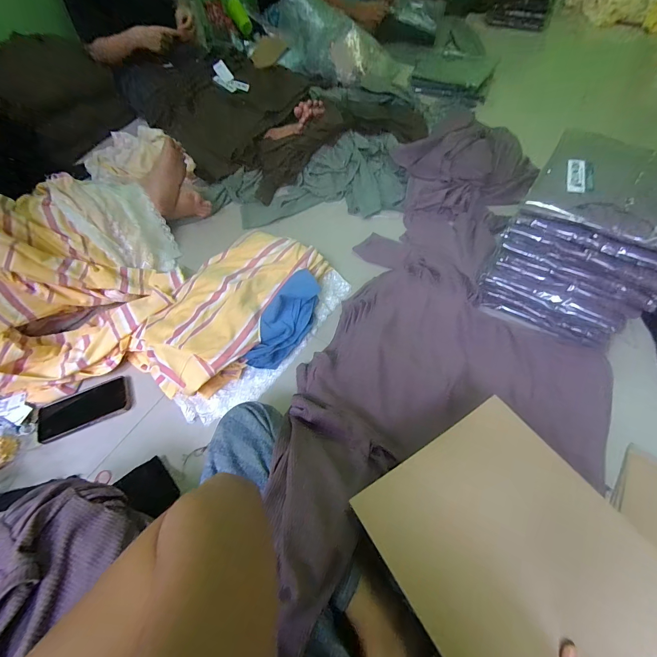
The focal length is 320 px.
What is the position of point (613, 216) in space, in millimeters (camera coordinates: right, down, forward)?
(458, -180, 521)

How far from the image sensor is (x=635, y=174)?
0.555m

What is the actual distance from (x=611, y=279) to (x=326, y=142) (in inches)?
32.68

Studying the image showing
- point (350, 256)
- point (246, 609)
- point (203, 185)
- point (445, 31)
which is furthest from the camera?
point (445, 31)

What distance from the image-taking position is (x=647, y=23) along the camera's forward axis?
156.3 centimetres

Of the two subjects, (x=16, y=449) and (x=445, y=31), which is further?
(x=445, y=31)

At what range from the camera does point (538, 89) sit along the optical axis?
129.5cm

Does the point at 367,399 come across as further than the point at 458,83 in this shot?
No

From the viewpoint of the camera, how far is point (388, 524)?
408mm

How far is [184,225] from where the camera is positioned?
912 millimetres

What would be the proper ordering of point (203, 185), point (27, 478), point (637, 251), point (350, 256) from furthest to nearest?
point (203, 185), point (350, 256), point (27, 478), point (637, 251)

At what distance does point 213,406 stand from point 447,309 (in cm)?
52.1

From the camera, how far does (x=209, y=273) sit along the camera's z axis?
72.9 cm

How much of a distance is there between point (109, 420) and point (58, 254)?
1.248ft

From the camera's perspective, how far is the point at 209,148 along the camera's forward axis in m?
1.037

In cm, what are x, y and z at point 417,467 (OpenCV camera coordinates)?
(11.8, 18.6, 43.2)

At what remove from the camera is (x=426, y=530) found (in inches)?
15.88

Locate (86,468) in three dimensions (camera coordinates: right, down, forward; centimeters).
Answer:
(-43.4, 25.0, 58.1)

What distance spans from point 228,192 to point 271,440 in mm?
814

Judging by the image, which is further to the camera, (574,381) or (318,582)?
(574,381)

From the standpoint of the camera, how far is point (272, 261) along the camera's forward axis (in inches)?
29.25

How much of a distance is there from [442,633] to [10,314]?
0.888 meters

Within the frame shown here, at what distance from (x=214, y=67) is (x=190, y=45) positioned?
0.299ft
